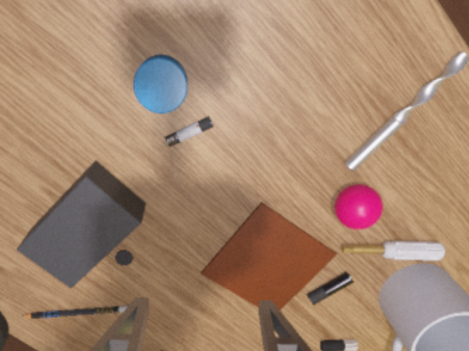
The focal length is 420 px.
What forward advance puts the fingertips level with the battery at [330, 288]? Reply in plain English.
9.8 inches more.
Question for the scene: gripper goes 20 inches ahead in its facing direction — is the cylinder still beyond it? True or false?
False.
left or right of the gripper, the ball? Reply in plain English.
Going by the photo, right.
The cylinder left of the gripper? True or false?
True.
